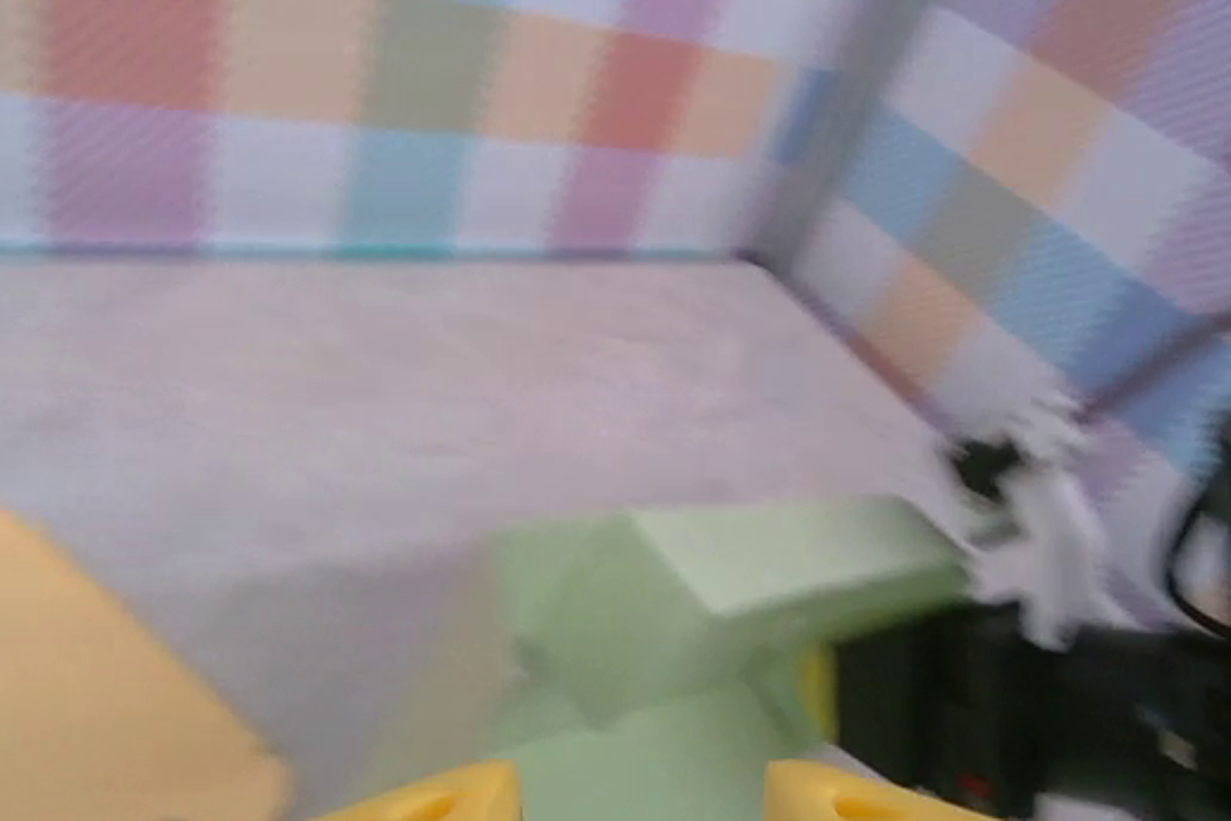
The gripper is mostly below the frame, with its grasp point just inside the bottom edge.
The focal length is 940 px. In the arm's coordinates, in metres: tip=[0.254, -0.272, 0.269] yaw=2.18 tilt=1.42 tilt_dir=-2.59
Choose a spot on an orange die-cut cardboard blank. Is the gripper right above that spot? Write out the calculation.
Orange die-cut cardboard blank: pixel (53, 738)
Where the gripper would land: below the image
Offset right in the image ≈ -0.123 m
Offset up in the image ≈ 0.154 m
Image right, in the arm's axes = (cos(yaw), sin(yaw)) = (cos(2.18), sin(2.18)) = (-0.572, 0.820)
Image up, in the arm's axes = (-sin(yaw), cos(yaw)) = (-0.820, -0.572)
Move = offset right × image right + offset up × image up = -0.123 × (-0.572, 0.820) + 0.154 × (-0.820, -0.572) = (-0.056, -0.189) m
Target = tip + move = (0.254, -0.272) + (-0.056, -0.189) = (0.198, -0.461) m
Distance to move = √((-0.056)² + (-0.189)²) = 0.197 m
Lined up (within 0.02 m)? 0.197 ≥ 0.02, so no
